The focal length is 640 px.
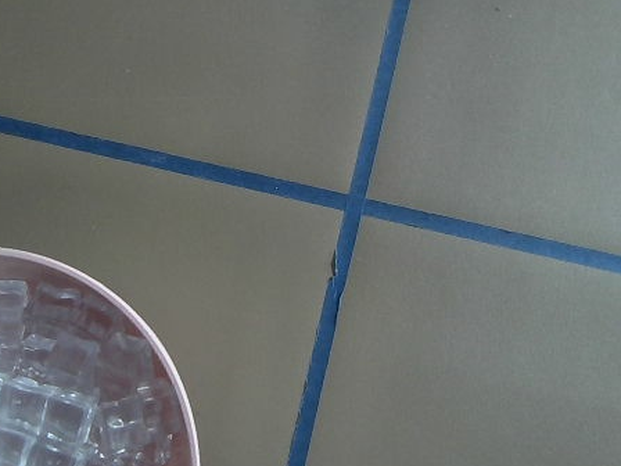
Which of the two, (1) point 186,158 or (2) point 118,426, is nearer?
(2) point 118,426

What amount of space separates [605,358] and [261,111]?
0.246m

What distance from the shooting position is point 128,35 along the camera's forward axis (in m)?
0.383

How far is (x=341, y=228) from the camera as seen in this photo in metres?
0.382

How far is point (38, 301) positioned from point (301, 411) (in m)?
0.159

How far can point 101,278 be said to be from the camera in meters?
0.375

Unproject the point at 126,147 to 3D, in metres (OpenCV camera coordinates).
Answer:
(-0.111, -0.052, 0.380)

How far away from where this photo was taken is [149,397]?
322 millimetres

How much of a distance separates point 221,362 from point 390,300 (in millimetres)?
105

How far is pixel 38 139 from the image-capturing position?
0.378 m

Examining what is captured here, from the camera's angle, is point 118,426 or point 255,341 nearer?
point 118,426

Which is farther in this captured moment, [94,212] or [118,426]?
[94,212]

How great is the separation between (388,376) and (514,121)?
0.552 feet

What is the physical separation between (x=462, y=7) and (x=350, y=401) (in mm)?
244

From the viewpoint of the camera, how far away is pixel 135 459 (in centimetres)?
32.3

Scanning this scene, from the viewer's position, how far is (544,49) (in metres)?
0.391

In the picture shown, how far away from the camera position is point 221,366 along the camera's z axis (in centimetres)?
37.5

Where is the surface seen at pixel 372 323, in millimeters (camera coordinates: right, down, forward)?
(36, 53, 380)

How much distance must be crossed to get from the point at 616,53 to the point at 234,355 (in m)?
0.290

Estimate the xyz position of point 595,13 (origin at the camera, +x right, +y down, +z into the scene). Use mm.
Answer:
(171, -133, 393)

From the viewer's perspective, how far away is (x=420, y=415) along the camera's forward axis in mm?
378
